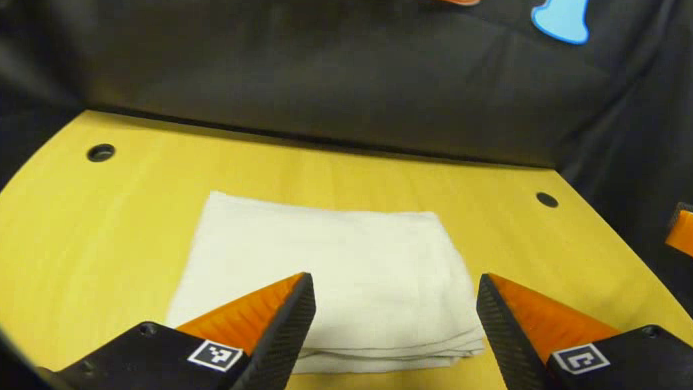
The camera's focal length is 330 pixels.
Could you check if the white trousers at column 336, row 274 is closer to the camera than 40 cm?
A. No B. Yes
B
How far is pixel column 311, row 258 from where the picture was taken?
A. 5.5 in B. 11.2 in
B
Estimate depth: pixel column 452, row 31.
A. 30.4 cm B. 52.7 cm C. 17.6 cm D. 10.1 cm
A
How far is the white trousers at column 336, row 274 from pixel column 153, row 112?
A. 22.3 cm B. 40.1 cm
B
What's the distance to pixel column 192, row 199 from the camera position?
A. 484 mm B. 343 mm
B
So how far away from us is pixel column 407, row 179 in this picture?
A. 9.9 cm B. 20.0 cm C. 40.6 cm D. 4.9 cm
C
